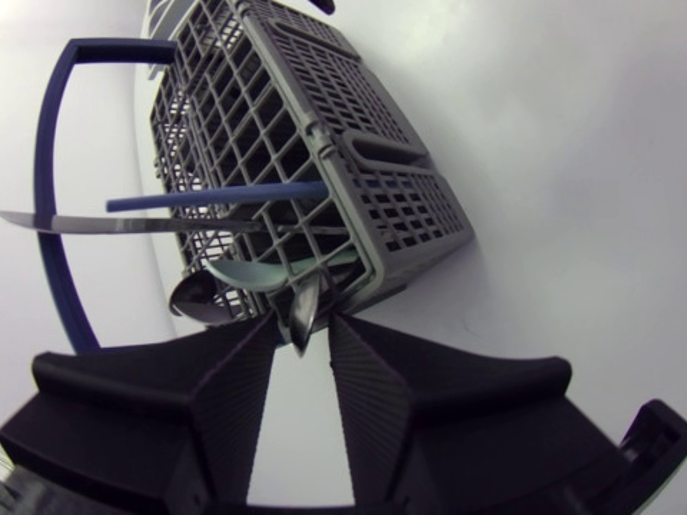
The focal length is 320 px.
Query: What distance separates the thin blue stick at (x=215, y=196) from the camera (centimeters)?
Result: 10 cm.
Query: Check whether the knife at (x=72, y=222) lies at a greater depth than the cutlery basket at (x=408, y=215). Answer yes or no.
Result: No.
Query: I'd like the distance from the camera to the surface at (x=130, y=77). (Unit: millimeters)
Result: 666 mm.
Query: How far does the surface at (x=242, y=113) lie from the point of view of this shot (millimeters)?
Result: 150 mm.
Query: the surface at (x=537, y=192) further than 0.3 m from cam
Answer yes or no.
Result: No.
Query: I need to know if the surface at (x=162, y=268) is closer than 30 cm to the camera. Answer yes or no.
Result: No.
